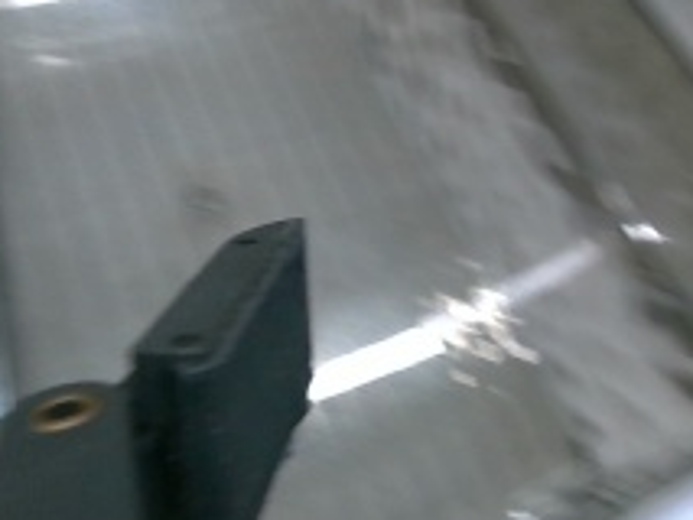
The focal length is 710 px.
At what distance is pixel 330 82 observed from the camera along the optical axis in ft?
0.83

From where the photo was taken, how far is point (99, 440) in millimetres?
66

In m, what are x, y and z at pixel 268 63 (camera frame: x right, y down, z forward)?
(-0.027, -0.070, 0.255)

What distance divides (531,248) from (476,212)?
23mm

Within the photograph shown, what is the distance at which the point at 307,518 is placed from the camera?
0.19 meters

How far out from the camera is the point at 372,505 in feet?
0.64

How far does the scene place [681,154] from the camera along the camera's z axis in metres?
0.26

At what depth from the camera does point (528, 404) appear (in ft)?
0.69

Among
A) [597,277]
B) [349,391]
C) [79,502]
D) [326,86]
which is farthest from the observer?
[326,86]

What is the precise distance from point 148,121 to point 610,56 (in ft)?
0.60

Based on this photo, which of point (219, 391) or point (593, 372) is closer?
point (219, 391)

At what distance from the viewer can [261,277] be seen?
83 millimetres

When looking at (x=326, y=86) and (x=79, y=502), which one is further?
(x=326, y=86)

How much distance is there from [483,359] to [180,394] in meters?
0.16

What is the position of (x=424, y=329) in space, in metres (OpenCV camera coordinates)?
(0.025, 0.021, 0.217)

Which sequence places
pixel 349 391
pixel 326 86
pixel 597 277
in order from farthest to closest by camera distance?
pixel 326 86 > pixel 597 277 > pixel 349 391

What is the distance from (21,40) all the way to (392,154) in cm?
12.8

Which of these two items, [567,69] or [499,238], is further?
[567,69]

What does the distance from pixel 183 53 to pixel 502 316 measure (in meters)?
0.14

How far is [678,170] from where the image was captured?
255mm

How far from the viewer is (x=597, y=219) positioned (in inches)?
9.55

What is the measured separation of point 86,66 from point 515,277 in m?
0.16

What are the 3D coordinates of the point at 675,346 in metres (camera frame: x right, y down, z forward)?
(0.110, 0.029, 0.224)
